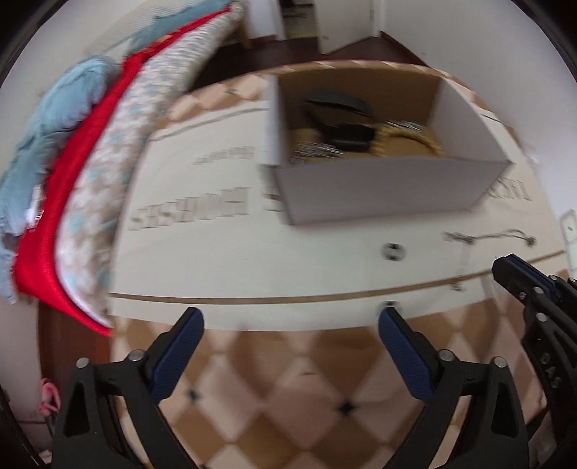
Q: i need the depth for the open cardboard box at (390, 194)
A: about 0.136 m
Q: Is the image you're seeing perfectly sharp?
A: No, slightly blurry.
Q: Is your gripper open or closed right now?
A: It's open.
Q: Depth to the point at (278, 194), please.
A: about 0.136 m
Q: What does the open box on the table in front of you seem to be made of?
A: It looks like it's made of cardboard.
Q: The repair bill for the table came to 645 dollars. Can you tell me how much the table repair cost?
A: The table repair cost 645 dollars.
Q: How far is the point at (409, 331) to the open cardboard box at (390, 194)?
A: about 0.090 m
